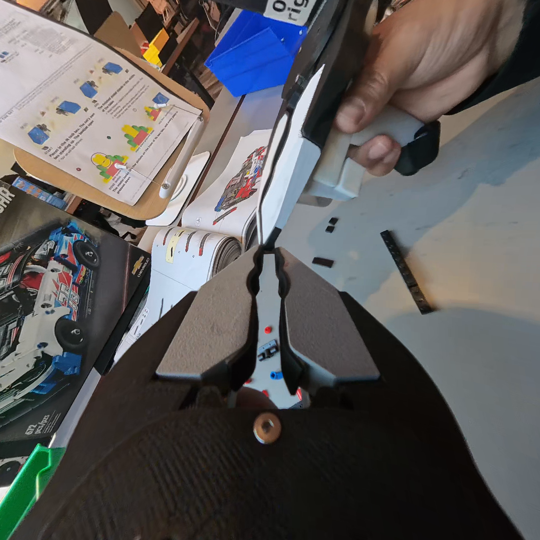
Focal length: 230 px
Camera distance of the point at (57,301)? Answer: 40.1 centimeters
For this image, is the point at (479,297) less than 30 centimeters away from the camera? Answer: yes
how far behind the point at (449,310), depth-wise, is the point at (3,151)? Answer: 177.7 centimeters
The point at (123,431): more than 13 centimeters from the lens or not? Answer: no
